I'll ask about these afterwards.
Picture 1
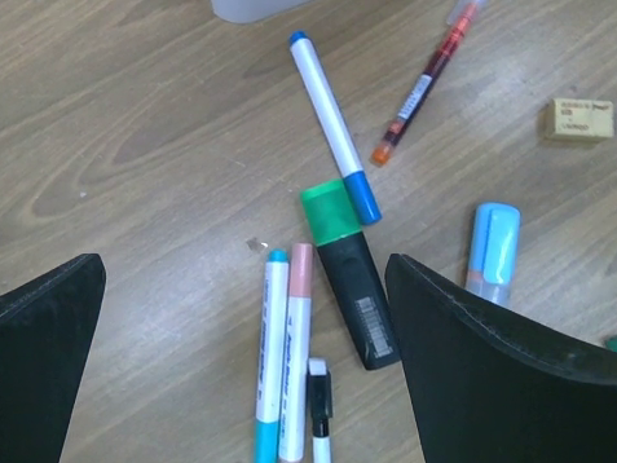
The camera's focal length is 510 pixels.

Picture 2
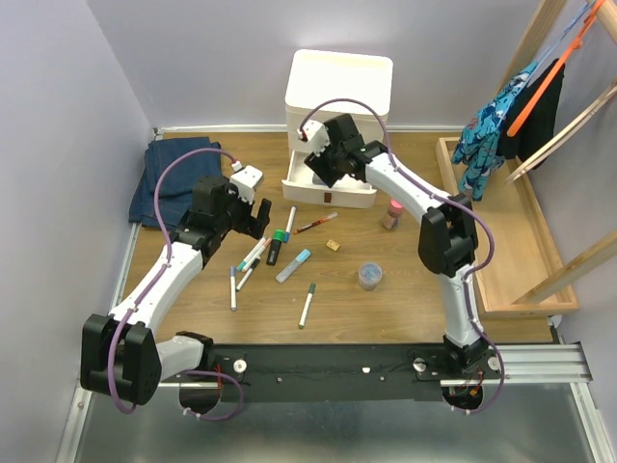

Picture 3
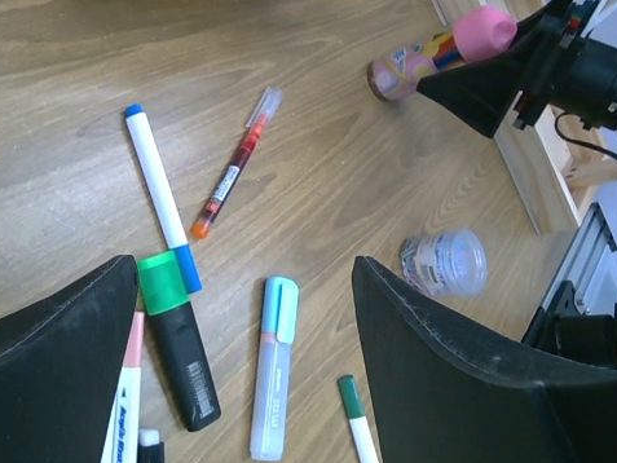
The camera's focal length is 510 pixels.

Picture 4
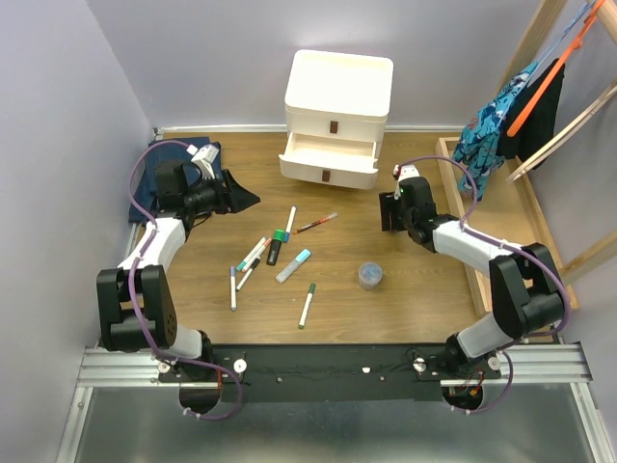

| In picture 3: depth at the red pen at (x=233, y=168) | 36 cm |
